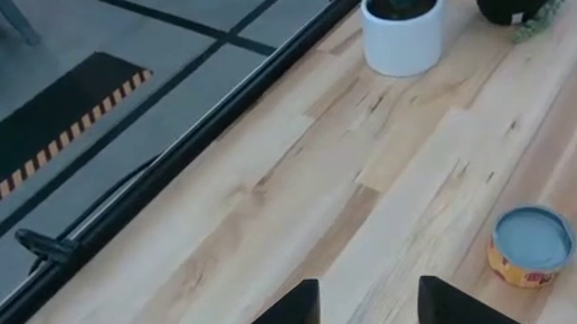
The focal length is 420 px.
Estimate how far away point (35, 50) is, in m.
2.513
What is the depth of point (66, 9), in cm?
276.8
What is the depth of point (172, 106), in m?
1.989
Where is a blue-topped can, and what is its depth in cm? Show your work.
Location: (533, 242)
Endpoints: (512, 283), (548, 211)
Apparent span = √((548 − 512)² + (283 − 211)²) = 80 px
Real span ≈ 7.0 cm
Distance = focal length × real span ÷ apparent span = 420 × 7.0 ÷ 80 = 36.8 cm
